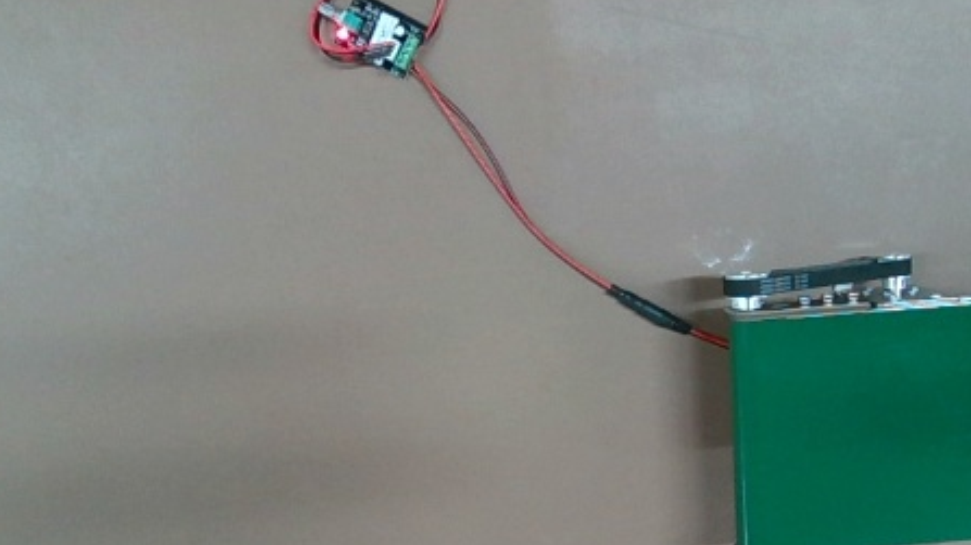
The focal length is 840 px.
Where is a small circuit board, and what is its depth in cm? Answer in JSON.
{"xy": [374, 24], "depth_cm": 51.4}
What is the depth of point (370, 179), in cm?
54.2
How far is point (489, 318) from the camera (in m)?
0.559
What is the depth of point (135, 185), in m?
0.543
